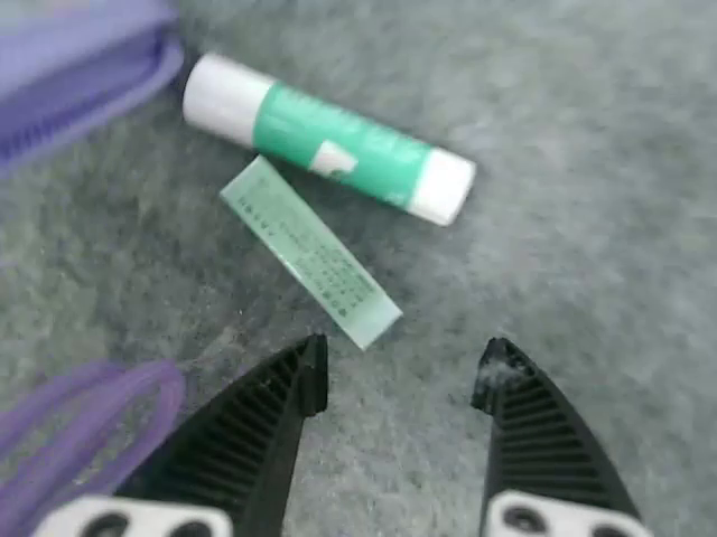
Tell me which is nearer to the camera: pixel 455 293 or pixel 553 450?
pixel 553 450

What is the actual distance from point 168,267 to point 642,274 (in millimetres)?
148

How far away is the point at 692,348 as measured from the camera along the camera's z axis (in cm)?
15.7

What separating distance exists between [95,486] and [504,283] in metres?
0.14

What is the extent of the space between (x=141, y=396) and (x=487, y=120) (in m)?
0.14

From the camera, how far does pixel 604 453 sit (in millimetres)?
89

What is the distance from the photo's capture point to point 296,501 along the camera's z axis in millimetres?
154

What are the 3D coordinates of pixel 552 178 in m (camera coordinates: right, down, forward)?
(0.058, -0.029, 0.161)

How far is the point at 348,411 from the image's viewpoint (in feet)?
0.51

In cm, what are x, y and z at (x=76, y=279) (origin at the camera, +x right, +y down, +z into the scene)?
(-9.1, 0.3, 15.7)

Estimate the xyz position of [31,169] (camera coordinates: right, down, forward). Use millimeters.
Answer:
(-106, -31, 159)

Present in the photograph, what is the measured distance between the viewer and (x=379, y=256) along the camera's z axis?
0.520ft

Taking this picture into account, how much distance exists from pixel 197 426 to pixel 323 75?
0.12m

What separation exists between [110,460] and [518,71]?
0.18 m

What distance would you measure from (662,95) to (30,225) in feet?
0.67

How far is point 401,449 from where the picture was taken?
0.510 ft

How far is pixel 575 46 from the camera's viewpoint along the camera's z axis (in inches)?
6.47

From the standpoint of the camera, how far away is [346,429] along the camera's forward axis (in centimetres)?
15.5

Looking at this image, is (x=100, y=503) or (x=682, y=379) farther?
(x=682, y=379)

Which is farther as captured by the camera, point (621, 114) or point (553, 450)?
point (621, 114)

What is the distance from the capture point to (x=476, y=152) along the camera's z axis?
161mm
